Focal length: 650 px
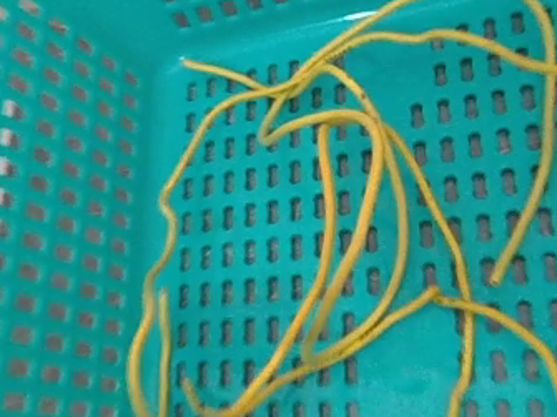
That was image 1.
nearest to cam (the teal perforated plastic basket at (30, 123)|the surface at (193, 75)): The teal perforated plastic basket at (30, 123)
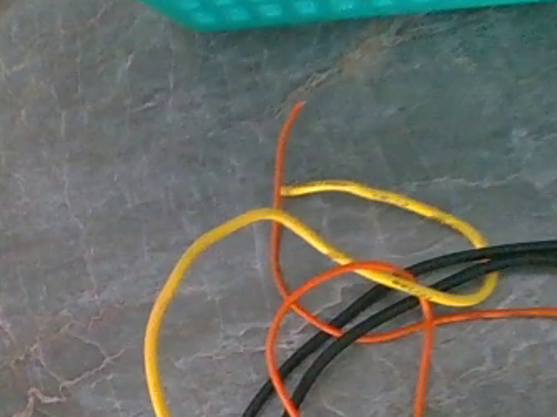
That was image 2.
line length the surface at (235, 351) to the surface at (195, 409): 21 millimetres
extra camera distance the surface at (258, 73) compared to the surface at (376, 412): 38 millimetres
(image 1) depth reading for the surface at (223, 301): 243 millimetres
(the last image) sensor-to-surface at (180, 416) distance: 189 millimetres
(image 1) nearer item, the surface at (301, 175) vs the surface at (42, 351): The surface at (42, 351)
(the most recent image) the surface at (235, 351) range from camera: 191 millimetres
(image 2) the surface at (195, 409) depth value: 189 millimetres
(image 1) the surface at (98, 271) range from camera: 232 millimetres
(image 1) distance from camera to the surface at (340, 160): 253 millimetres
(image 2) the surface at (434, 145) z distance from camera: 196 millimetres
